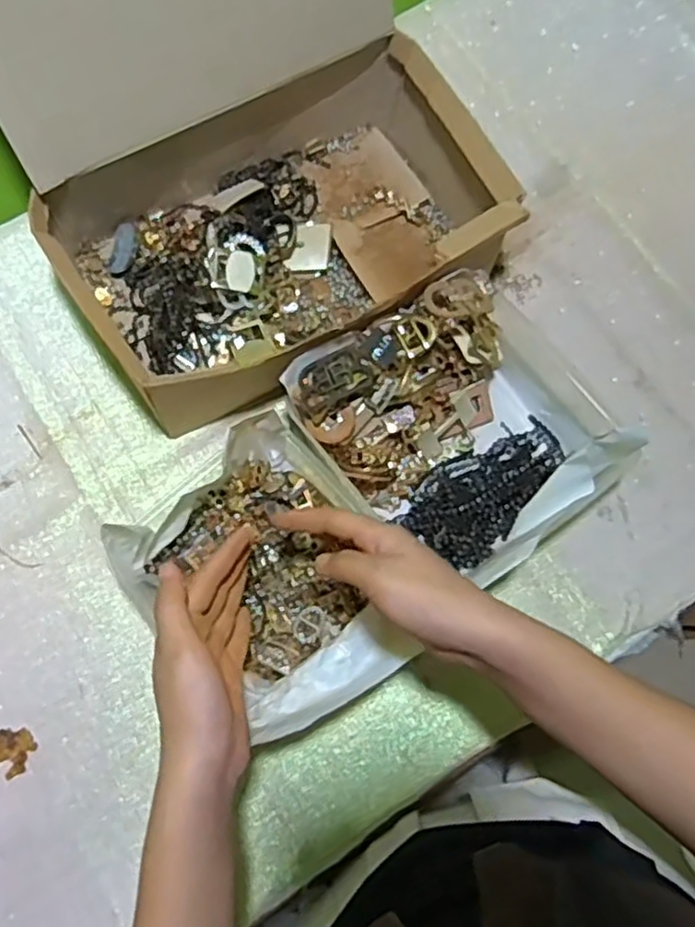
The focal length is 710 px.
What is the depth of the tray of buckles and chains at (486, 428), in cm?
54.8
